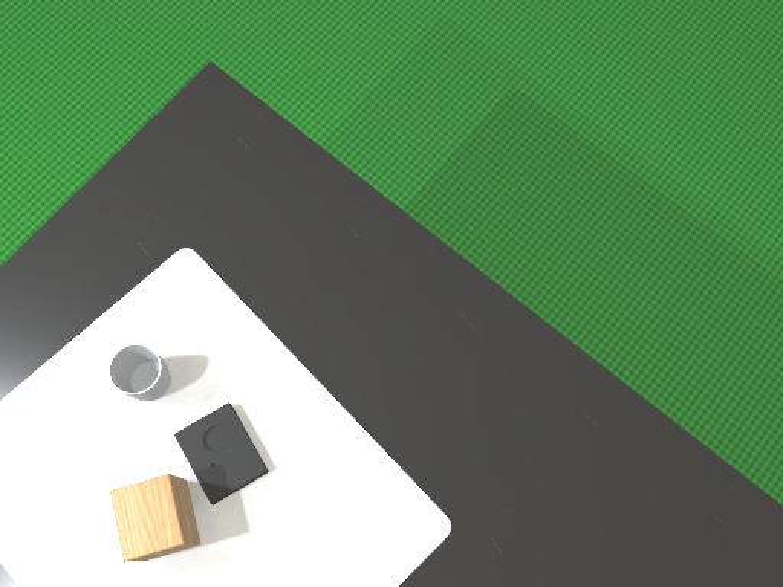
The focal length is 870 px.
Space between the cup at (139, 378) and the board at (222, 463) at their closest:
1.8 in
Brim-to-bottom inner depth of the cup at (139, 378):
2.7 in
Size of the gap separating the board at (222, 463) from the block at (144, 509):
0.5 in
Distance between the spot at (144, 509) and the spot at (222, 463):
4.4 in
